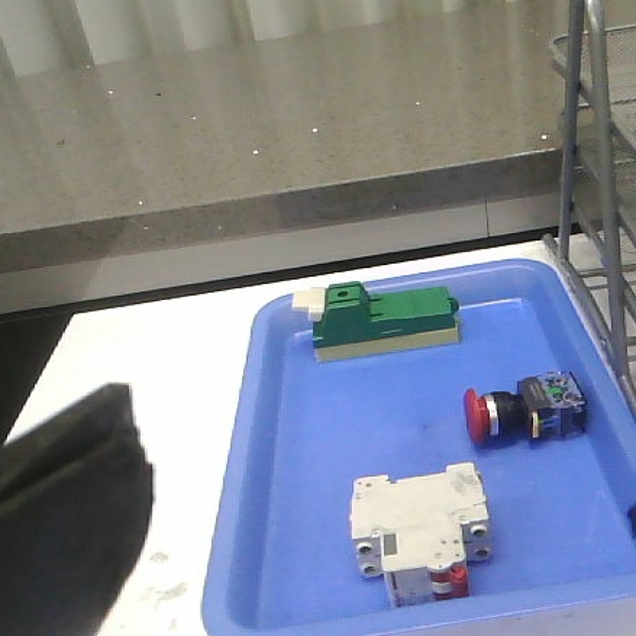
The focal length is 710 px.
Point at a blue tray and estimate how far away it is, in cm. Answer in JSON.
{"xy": [319, 426], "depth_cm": 51.9}
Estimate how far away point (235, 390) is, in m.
0.571
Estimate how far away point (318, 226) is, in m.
0.683
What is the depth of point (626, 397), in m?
0.485
